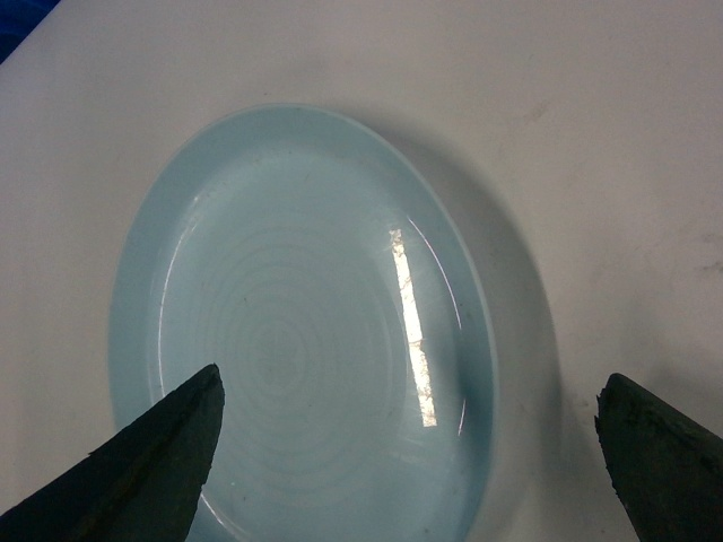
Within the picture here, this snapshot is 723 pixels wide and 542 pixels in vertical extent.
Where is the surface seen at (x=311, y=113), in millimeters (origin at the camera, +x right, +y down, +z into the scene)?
(-21, -59, 157)

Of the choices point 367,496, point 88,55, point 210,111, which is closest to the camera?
point 367,496

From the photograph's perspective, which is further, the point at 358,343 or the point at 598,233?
the point at 358,343

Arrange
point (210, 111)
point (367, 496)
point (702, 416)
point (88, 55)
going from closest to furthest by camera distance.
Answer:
1. point (702, 416)
2. point (367, 496)
3. point (210, 111)
4. point (88, 55)

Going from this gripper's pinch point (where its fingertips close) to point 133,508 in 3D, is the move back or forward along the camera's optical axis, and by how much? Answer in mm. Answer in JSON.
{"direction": "back", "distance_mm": 34}

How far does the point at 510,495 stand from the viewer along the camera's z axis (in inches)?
5.14

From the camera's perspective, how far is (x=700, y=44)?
4.41 inches

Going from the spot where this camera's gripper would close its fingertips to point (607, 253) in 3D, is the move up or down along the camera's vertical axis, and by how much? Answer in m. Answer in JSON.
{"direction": "up", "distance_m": 0.031}

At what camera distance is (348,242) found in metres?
0.160

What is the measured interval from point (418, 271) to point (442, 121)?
0.162 ft

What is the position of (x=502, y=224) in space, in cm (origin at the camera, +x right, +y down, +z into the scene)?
(3.9, -1.7, 13.5)

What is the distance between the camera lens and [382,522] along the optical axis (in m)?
0.149

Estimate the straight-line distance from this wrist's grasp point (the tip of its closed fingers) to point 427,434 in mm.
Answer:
48

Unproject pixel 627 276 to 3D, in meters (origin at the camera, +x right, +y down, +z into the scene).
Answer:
(0.067, -0.002, 0.118)

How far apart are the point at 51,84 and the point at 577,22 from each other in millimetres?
314

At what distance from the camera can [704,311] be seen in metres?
0.109

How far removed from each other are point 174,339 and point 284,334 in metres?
0.069

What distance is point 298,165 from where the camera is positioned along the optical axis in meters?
0.173

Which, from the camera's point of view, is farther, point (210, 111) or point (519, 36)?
point (210, 111)

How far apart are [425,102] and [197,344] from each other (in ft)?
0.459

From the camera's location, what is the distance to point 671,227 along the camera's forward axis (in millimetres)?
113

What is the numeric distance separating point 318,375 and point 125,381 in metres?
0.112

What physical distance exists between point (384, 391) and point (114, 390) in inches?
5.69

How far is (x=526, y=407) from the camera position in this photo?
12.9 cm

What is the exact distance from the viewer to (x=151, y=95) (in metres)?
0.229

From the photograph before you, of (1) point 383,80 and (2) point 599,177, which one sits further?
(1) point 383,80

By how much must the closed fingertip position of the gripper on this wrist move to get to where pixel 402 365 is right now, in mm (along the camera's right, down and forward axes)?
(2, 4, 45)
